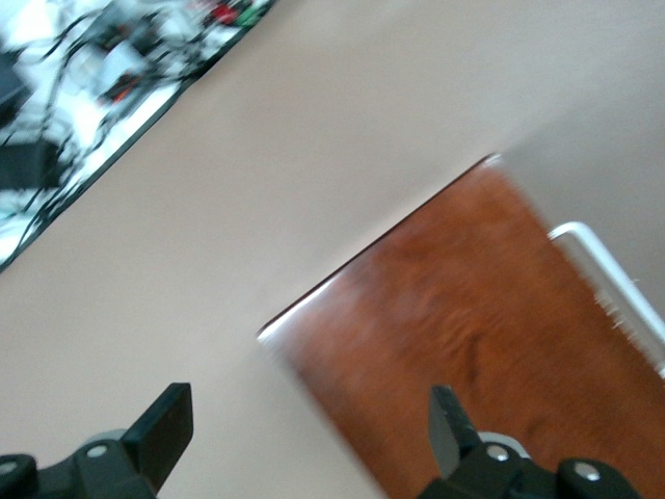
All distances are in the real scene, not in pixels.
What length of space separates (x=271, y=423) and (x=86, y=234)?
0.429 meters

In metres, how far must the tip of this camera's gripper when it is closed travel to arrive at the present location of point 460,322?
0.212

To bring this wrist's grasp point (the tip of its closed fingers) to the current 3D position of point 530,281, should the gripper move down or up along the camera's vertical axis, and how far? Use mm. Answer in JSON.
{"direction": "up", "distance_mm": 40}

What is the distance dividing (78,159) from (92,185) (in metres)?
0.047

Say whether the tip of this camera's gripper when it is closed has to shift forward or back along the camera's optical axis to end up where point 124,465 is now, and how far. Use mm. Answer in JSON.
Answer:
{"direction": "back", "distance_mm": 63}

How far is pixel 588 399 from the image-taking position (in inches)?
12.84

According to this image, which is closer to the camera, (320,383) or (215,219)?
(320,383)

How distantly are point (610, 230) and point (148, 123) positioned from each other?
2.183ft

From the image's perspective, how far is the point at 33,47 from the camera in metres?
0.599

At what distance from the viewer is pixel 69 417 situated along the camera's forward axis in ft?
2.303

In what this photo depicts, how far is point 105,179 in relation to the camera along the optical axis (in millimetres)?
639

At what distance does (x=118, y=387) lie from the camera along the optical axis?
0.675 meters

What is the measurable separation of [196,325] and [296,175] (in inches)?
11.21

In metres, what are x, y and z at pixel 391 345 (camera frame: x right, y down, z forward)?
(0.049, 0.081, 0.356)

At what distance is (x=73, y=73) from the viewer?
23.73 inches

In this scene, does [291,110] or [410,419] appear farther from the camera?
[291,110]

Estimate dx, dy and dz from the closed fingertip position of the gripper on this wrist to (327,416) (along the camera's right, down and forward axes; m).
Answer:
(0.003, 0.089, 0.211)

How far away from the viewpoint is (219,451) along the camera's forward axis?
2.132ft

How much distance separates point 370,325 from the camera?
1.173ft

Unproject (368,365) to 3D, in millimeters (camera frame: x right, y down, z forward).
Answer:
(29, 100, 362)

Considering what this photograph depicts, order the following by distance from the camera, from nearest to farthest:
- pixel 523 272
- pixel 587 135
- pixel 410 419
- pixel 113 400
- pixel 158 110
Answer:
pixel 523 272, pixel 410 419, pixel 587 135, pixel 158 110, pixel 113 400

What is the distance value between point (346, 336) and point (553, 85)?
41.2 centimetres

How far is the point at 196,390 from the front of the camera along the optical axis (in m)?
0.646

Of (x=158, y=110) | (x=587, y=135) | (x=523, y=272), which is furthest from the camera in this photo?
(x=158, y=110)

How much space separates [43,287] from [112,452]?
72.9cm

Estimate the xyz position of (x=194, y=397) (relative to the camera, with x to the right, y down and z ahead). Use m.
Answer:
(-0.228, 0.232, 0.649)
